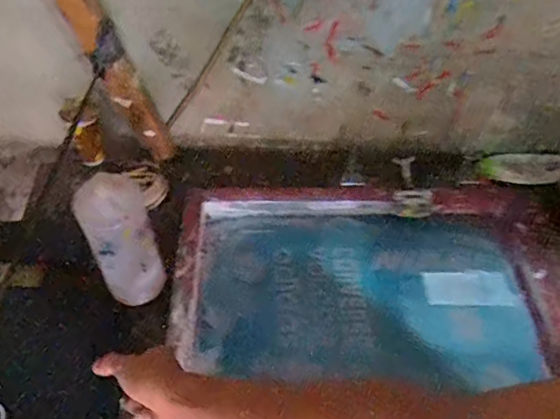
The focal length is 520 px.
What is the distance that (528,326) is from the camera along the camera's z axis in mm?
751

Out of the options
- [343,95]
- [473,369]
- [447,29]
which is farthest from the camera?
[343,95]

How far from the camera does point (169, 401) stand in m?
0.48

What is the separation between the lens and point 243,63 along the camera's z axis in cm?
84.0

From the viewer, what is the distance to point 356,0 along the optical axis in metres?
0.75

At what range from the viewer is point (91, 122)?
87.4cm

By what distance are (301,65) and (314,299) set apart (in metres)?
0.37

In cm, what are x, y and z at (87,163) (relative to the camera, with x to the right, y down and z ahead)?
(-33.0, -7.9, 89.9)

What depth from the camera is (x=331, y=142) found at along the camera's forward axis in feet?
3.04

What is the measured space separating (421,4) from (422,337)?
0.47m

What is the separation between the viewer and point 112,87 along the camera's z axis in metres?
0.82

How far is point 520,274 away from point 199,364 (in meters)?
0.49

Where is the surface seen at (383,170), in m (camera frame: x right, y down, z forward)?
(0.182, -0.069, 0.920)

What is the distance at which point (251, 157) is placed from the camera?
955 mm

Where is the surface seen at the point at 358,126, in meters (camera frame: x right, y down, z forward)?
(0.136, -0.143, 0.907)

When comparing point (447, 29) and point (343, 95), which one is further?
point (343, 95)

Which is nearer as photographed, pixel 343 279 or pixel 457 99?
pixel 343 279

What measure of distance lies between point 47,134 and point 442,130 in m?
0.71

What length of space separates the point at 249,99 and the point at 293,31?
14.4cm

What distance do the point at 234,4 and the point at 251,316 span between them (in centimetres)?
45.5

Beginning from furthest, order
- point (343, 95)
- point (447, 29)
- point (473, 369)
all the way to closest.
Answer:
1. point (343, 95)
2. point (447, 29)
3. point (473, 369)

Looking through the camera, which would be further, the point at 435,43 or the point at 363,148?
the point at 363,148

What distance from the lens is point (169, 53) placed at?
82.9 cm
